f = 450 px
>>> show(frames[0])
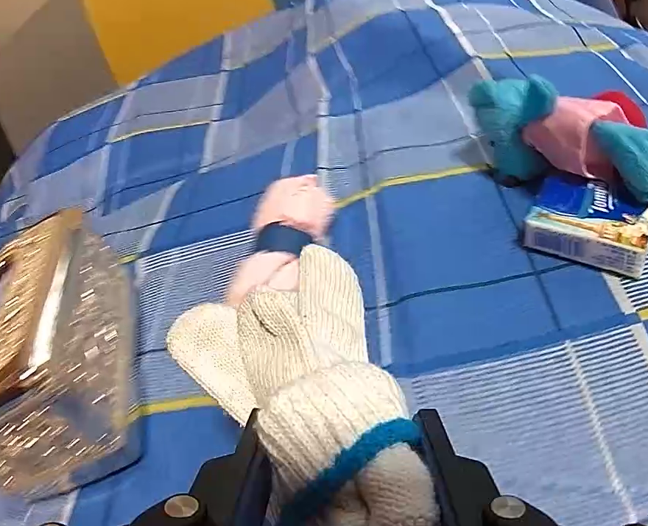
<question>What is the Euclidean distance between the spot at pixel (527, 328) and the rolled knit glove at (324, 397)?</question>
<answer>16.1 cm</answer>
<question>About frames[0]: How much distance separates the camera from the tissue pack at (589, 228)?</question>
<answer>21.9 cm</answer>
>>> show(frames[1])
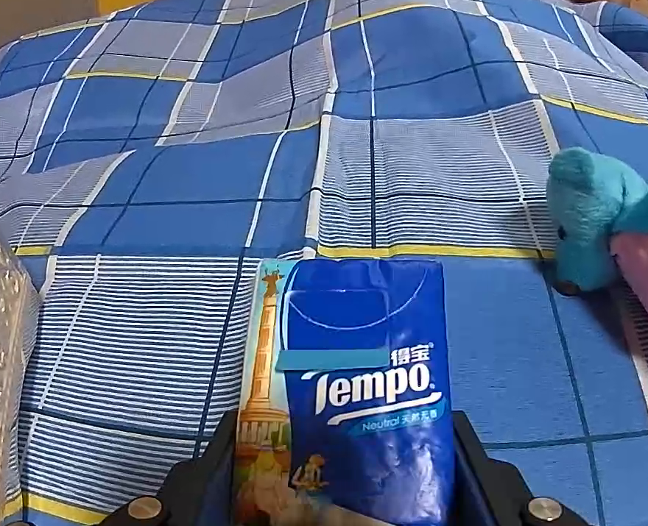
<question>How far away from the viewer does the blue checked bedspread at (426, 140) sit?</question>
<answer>32.4 cm</answer>
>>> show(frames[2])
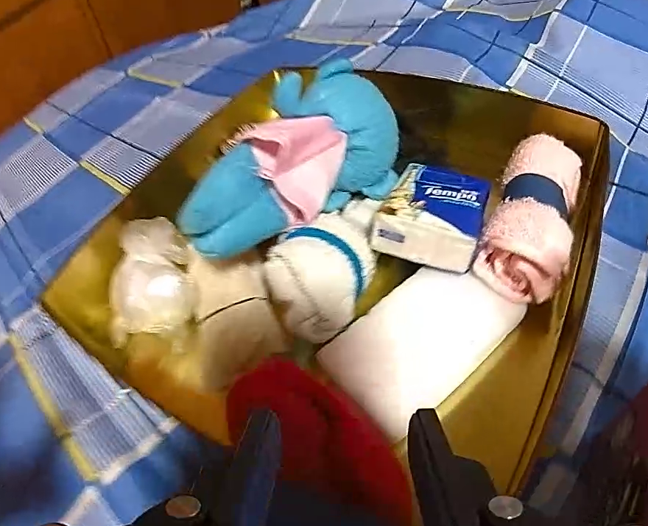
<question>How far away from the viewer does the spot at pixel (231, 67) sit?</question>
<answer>52.4 cm</answer>
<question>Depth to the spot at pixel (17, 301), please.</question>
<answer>31.3 cm</answer>
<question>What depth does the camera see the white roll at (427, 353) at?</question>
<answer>20.3 cm</answer>
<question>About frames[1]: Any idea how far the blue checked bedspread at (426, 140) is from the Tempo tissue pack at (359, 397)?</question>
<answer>26.2 cm</answer>
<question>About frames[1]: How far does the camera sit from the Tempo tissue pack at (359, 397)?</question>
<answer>10.4 cm</answer>
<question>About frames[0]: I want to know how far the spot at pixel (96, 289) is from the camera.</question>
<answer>26.9 cm</answer>
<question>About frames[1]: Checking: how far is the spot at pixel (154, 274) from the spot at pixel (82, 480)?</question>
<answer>12.4 cm</answer>
